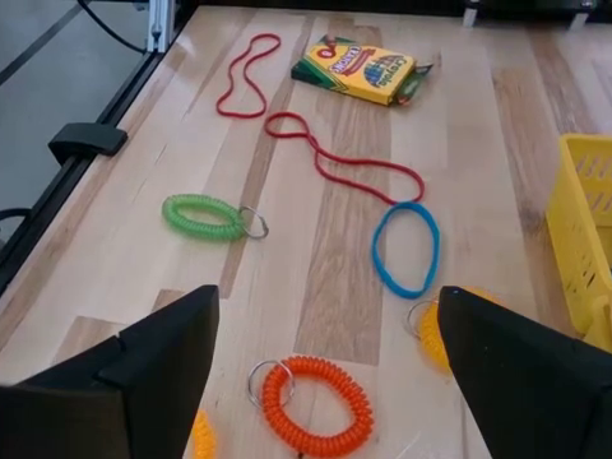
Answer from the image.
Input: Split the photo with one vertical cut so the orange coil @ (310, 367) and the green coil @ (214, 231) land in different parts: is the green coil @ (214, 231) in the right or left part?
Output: left
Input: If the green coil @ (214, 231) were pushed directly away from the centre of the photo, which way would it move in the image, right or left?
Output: left
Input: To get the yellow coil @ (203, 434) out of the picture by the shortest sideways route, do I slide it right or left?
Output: left
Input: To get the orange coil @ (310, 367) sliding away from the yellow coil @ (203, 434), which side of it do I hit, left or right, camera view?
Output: left
